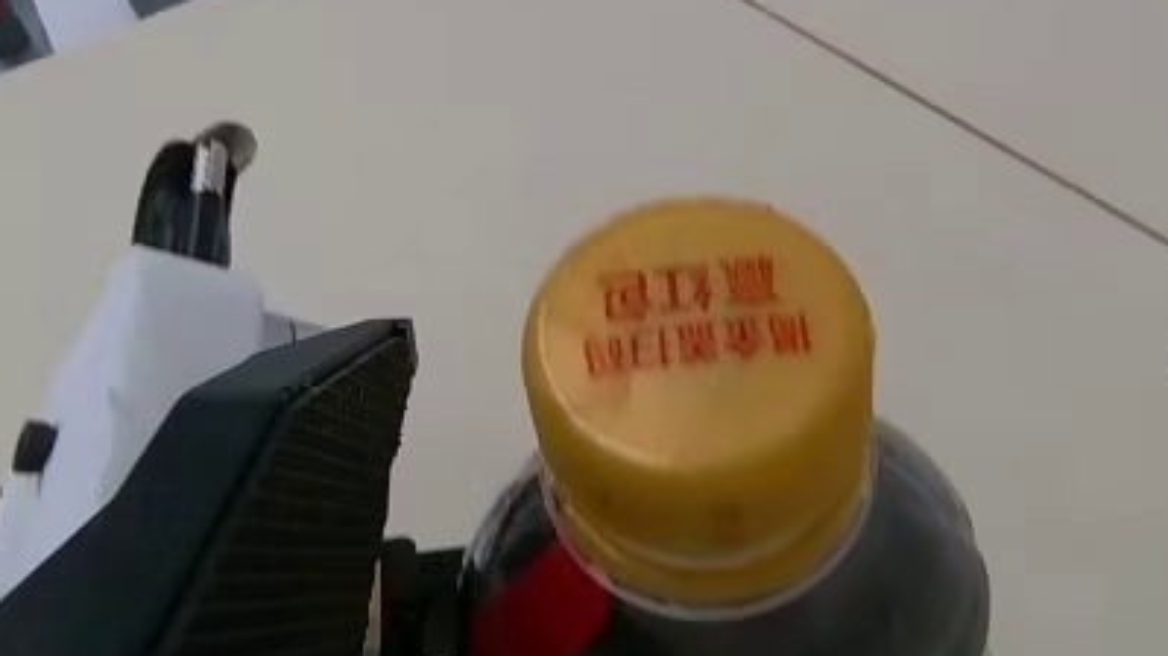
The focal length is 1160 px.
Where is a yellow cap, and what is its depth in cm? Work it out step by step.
Pixel: (701, 335)
Edge pixels: (699, 200), (699, 604)
Span in the image = 604 − 200 = 404 px
True span ≈ 3.7 cm
Distance = focal length × true span / span in the image = 1160 × 3.7 / 404 = 10.6 cm
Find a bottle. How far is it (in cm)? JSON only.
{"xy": [727, 584], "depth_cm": 10.4}
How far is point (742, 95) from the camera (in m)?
0.406
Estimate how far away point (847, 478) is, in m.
0.101
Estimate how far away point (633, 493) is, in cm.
9.3
